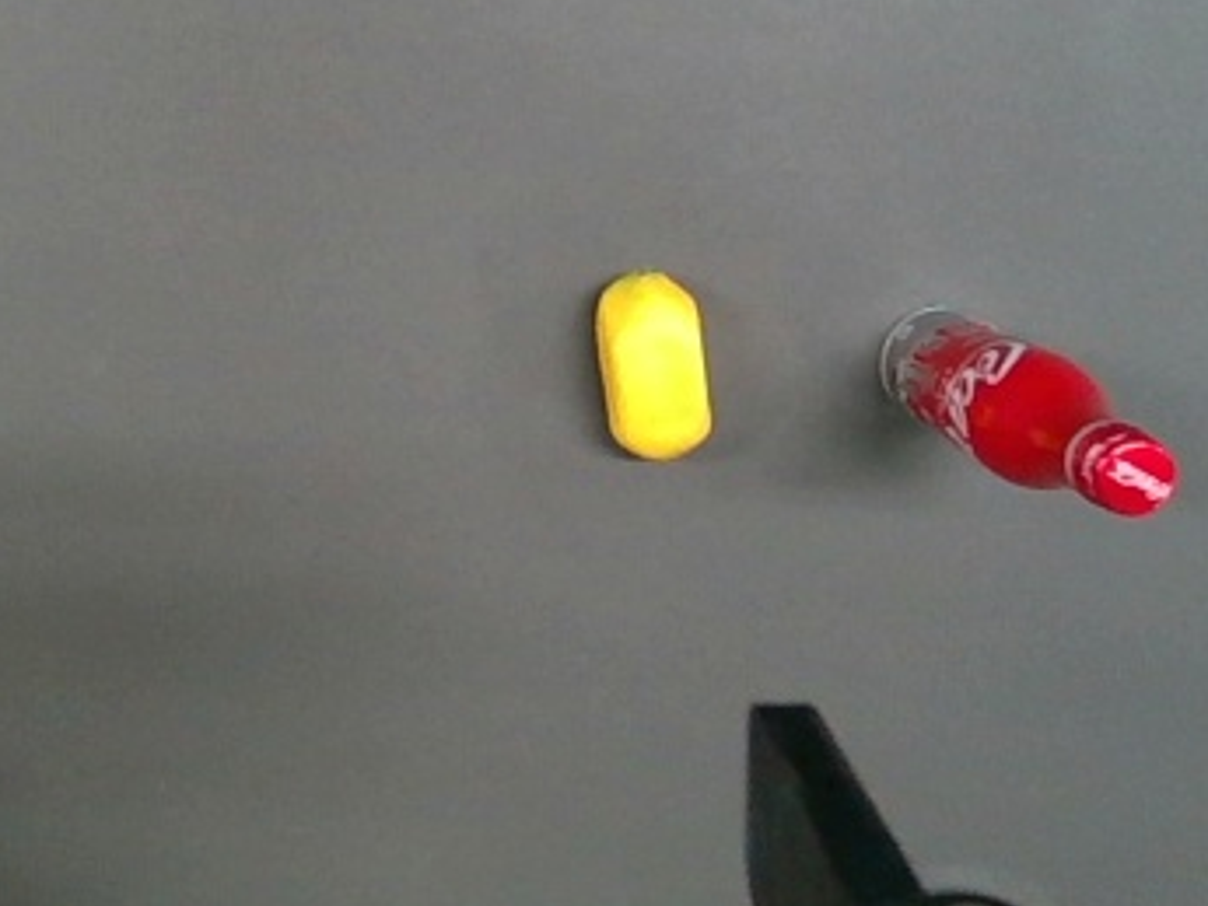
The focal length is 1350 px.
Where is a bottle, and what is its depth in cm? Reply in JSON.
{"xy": [1013, 404], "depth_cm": 48.4}
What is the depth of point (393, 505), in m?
0.62
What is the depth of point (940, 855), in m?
0.64
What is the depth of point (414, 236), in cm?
60.5
